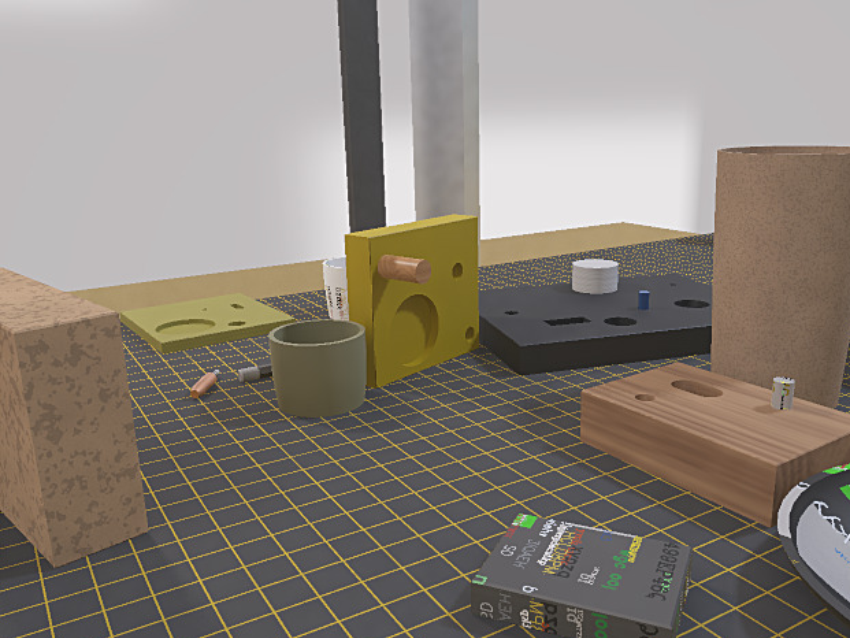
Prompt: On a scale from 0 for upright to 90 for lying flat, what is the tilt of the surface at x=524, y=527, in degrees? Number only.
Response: 90

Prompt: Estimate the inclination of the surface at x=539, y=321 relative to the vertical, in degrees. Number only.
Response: 89

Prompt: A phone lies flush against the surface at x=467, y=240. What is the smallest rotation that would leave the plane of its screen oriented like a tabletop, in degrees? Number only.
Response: 90

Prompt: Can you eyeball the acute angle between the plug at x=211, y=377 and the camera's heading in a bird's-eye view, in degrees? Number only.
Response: 5

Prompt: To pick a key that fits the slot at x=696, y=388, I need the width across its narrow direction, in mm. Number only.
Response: 16

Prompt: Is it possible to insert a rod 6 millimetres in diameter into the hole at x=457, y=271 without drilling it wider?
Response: Yes

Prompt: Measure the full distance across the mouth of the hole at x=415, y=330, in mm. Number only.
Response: 50

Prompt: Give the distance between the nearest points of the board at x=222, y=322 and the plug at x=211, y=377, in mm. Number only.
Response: 80

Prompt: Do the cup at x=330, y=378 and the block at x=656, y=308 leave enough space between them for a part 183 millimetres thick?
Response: No

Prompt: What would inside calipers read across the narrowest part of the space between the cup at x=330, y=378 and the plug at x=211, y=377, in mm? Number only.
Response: 51

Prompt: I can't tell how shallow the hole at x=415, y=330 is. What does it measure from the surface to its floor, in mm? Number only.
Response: 7

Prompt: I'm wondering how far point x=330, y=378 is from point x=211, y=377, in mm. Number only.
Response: 107

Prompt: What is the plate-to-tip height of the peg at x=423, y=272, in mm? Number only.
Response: 32

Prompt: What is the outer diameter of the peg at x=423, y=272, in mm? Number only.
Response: 15

